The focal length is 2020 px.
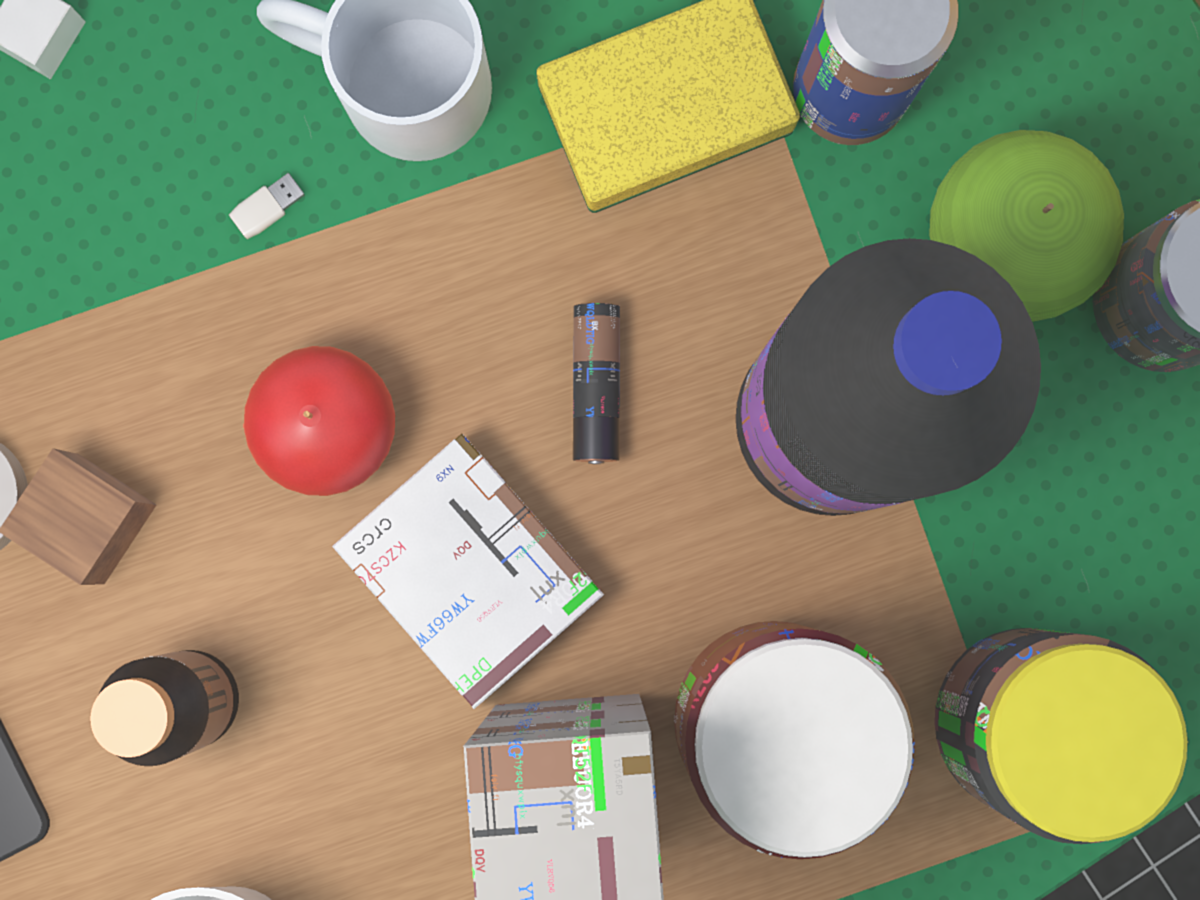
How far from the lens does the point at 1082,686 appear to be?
30.91 inches

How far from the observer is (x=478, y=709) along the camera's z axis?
90.6 cm

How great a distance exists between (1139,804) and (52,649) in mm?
475

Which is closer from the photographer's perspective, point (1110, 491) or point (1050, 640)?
point (1050, 640)

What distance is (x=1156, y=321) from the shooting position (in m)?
0.830

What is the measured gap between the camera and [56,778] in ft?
2.967

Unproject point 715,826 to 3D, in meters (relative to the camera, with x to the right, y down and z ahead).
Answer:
(0.052, 0.169, 0.903)

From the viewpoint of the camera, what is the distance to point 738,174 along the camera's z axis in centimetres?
92.1

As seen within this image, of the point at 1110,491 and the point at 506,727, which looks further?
the point at 1110,491

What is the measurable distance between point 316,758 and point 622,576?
0.524ft

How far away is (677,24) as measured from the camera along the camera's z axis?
35.17 inches

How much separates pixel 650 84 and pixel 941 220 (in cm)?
14.2

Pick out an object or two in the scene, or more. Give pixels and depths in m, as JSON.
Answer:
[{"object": "battery", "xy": [596, 383], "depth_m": 0.894}, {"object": "bottle", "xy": [890, 381], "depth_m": 0.631}]

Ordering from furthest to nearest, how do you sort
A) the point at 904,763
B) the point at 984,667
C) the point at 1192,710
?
the point at 1192,710
the point at 984,667
the point at 904,763

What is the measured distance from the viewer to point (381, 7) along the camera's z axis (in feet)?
2.922

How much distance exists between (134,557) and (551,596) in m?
0.192

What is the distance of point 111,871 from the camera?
902 mm

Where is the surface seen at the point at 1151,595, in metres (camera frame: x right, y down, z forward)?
(0.249, 0.066, 0.909)
